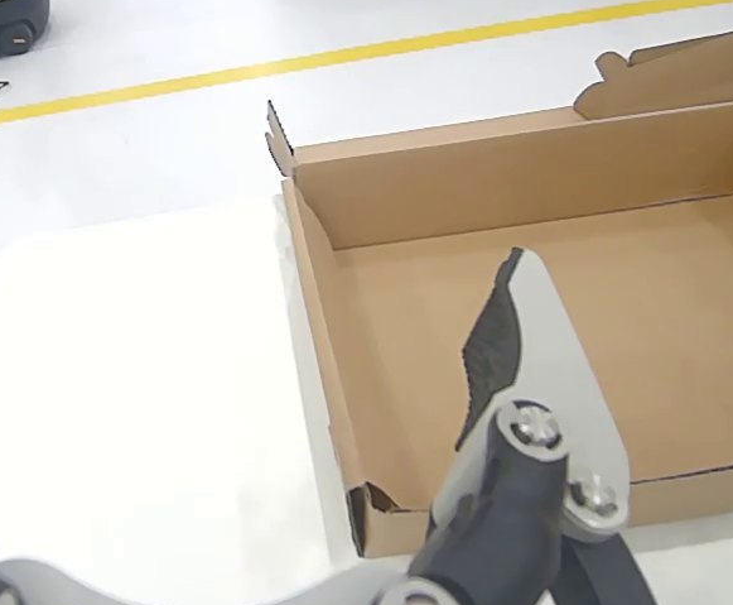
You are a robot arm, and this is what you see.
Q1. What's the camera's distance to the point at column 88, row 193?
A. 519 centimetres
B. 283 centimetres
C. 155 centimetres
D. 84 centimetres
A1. C

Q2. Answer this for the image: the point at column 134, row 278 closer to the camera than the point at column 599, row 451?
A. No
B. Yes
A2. A

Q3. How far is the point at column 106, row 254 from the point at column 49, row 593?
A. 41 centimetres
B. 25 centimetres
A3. A

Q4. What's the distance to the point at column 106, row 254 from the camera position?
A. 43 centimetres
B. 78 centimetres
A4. A

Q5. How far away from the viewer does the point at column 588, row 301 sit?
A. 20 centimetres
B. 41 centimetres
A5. B

